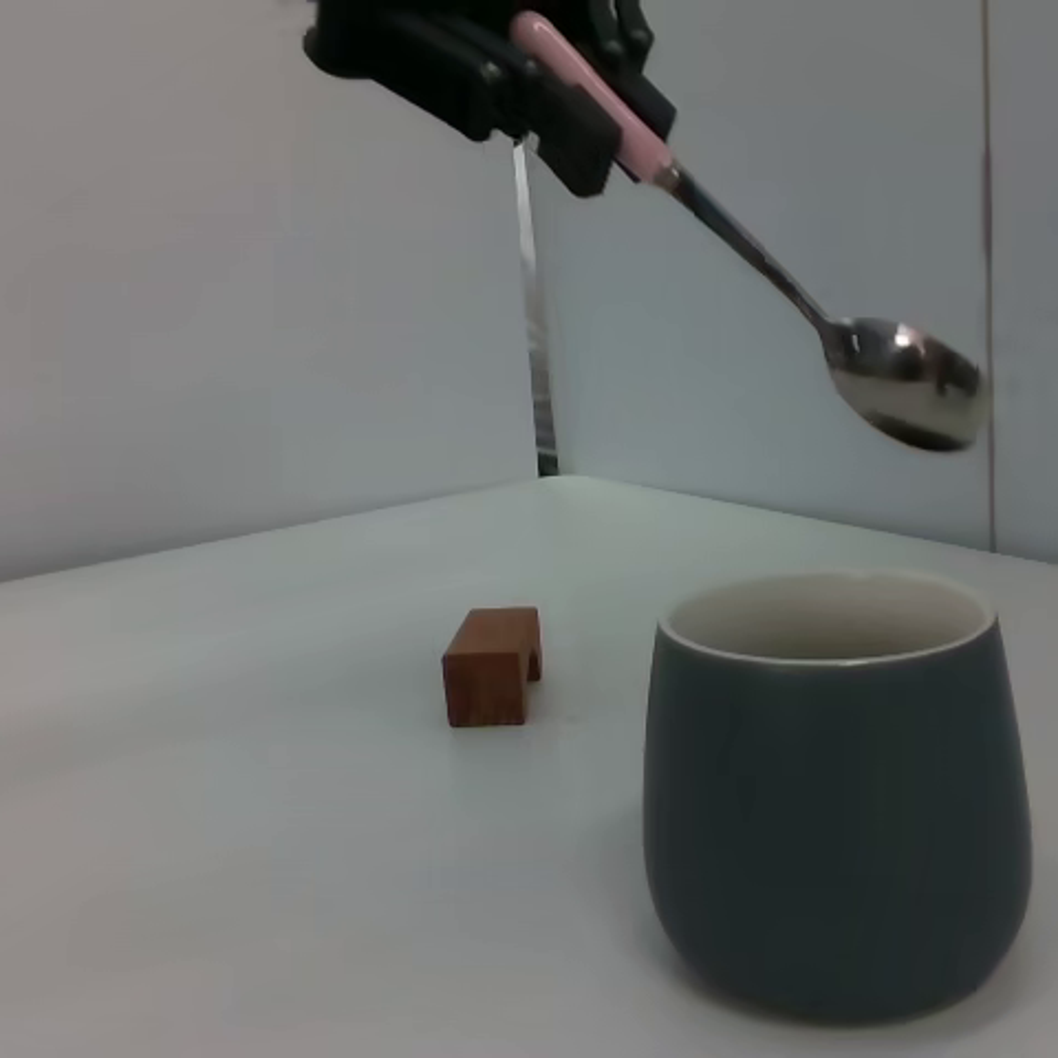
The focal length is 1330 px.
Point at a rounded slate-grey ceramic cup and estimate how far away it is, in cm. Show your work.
Location: (834, 816)
Edge pixels: (644, 797), (1026, 797)
Size in the image = 1026 - 644 = 382 px
Physical size ~ 8.8 cm
Distance = focal length * physical size / size in the image = 1330 * 8.8 / 382 = 30.6 cm
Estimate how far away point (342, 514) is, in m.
0.945
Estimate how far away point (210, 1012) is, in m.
0.336
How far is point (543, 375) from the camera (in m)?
1.035
